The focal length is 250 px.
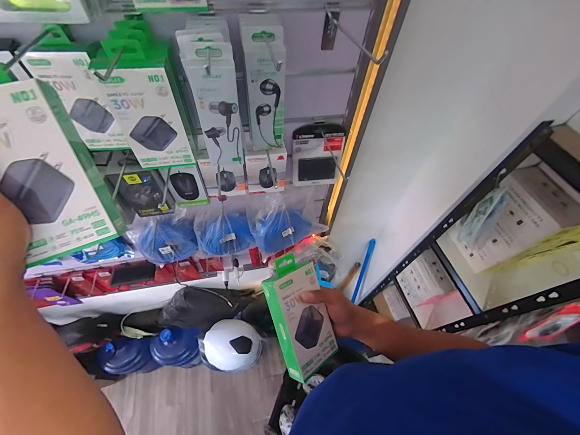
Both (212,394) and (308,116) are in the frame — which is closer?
(308,116)

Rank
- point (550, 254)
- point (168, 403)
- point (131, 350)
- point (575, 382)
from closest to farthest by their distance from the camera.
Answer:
point (575, 382) < point (550, 254) < point (131, 350) < point (168, 403)

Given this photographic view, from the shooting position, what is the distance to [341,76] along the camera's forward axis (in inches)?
19.44

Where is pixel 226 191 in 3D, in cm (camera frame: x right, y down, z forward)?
(-16.2, -6.5, 62.3)

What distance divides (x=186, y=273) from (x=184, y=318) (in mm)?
466

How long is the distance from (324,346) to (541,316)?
20.32 inches

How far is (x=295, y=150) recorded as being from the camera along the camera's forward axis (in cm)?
60.1

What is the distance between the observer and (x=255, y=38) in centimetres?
34.7

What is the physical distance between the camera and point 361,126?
23.05 inches

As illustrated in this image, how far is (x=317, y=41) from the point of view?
431 mm

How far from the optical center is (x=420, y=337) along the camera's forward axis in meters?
0.417

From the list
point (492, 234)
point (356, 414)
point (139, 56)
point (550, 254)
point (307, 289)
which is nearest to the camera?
point (356, 414)

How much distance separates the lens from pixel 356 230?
126.4 cm

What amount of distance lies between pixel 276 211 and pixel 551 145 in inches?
23.74

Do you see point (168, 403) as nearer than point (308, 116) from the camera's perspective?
No

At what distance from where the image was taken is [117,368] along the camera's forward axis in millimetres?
1319

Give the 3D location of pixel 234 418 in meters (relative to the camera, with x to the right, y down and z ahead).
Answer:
(-0.323, 1.184, 1.442)

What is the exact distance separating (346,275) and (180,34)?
1.425 m

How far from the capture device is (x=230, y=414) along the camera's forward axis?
4.772 ft

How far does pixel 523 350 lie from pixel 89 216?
0.455 meters

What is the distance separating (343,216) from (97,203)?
1113 mm

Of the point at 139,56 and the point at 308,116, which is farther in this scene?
the point at 308,116

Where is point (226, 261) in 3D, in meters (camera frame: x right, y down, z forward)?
(-0.274, 0.189, 1.058)
